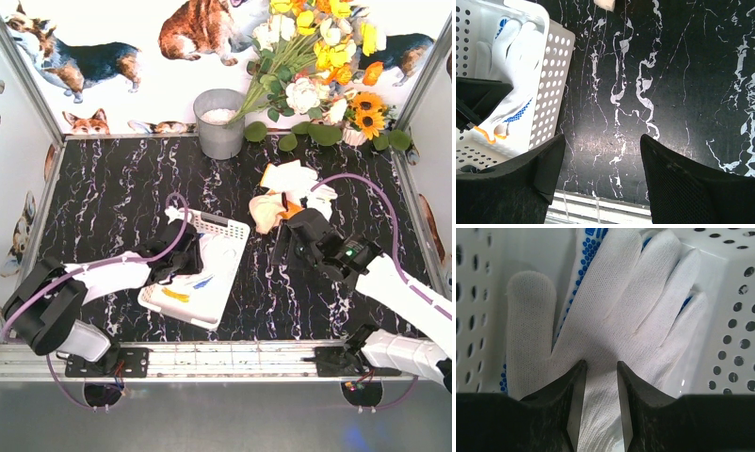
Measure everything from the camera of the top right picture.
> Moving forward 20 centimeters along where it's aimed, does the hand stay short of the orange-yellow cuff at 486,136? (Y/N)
N.
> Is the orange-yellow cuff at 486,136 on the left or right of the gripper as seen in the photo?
left
